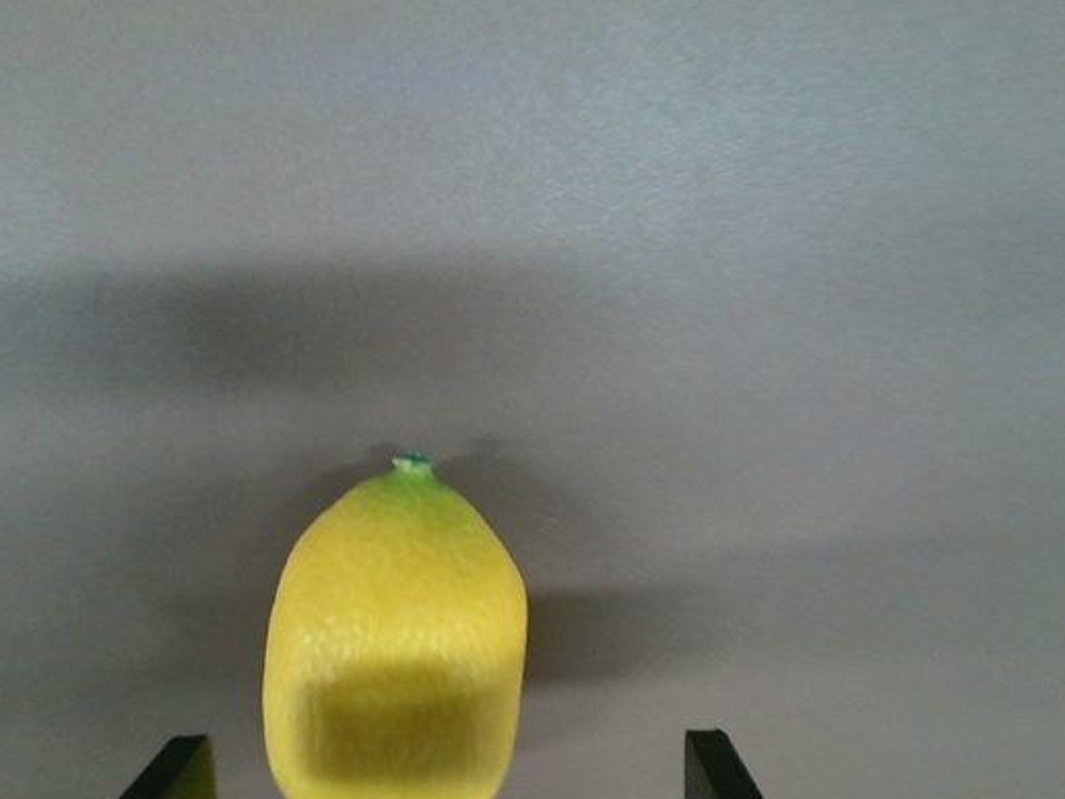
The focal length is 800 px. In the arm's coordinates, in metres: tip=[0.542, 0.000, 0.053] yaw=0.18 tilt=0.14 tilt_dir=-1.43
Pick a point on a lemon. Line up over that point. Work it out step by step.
Lemon: pixel (393, 659)
Where the gripper would land: (451, 744)
Error right in the picture: about -0.010 m
Error up in the picture: about 0.021 m
Picture right, in the arm's axes = (cos(yaw), sin(yaw)) = (cos(0.18), sin(0.18)) = (0.984, 0.179)
Picture up, in the arm's axes = (-sin(yaw), cos(yaw)) = (-0.179, 0.984)
Move = error right * picture right + error up * picture up = -0.010 * (0.984, 0.179) + 0.021 * (-0.179, 0.984) = (-0.014, 0.019) m
Goal = tip + move = (0.542, 0.000) + (-0.014, 0.019) = (0.528, 0.019) m
Distance to move = sqrt((-0.014)^2 + 0.019^2) = 0.024 m
Lined up before the move (within 0.02 m)? 0.024 >= 0.02, so no
